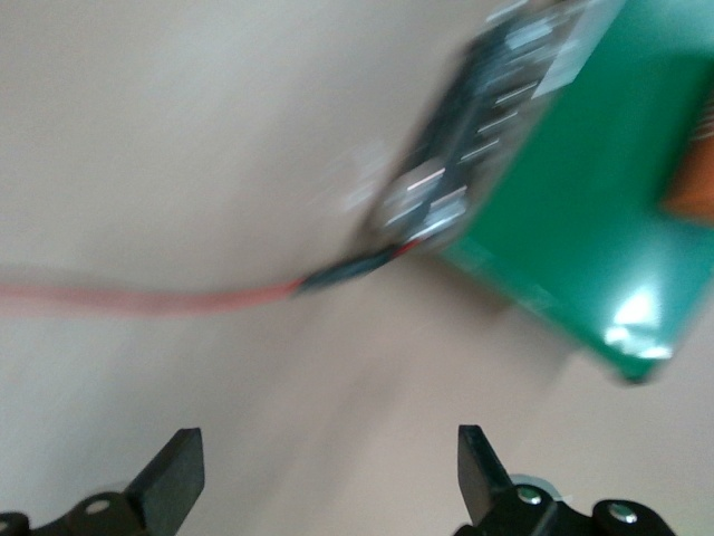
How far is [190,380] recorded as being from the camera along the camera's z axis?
0.767ft

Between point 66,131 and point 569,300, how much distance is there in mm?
247

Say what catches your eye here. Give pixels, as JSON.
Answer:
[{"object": "wire", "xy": [145, 300]}]

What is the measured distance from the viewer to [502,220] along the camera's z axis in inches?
7.38

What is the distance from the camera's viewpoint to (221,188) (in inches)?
8.54

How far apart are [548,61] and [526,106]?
0.024 metres

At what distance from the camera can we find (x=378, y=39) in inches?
8.75

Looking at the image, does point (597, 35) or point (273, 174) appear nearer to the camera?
point (597, 35)

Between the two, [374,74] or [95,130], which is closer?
[95,130]

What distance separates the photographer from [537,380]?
30.3cm

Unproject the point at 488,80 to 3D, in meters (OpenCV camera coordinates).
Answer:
(0.057, -0.086, 0.194)

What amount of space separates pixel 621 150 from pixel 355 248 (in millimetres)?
138

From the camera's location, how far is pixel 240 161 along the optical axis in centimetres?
21.7

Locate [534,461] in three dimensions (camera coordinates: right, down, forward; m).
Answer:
(0.130, 0.141, 0.320)

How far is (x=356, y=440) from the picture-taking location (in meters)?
0.272

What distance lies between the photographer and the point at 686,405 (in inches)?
13.96

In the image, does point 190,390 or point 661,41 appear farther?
point 190,390

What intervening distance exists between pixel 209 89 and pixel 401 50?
101mm
